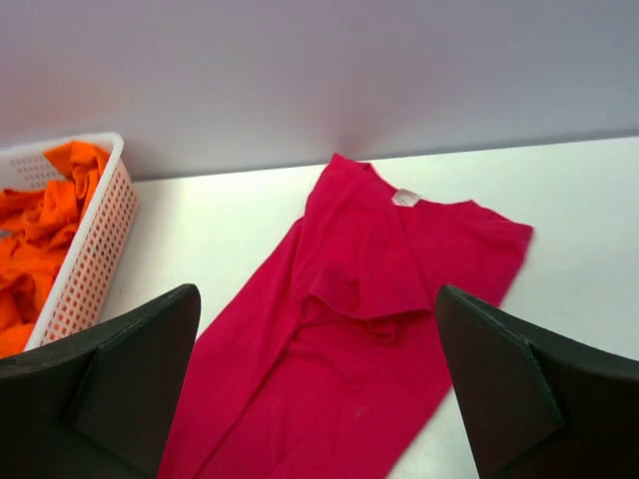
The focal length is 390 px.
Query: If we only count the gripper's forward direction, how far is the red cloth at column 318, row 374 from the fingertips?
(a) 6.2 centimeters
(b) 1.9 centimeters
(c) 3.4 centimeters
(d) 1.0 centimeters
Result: a
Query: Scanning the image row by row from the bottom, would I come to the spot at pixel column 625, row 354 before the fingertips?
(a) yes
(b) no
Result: a
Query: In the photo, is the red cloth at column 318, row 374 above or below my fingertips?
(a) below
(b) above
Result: a
